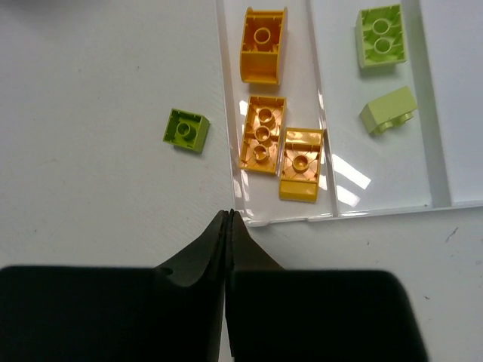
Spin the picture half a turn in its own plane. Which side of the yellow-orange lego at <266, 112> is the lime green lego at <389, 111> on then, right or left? left
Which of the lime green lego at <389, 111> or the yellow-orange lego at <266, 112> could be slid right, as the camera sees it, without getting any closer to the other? the lime green lego
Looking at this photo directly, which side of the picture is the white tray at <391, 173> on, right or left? right
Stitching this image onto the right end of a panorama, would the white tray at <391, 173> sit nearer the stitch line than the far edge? no
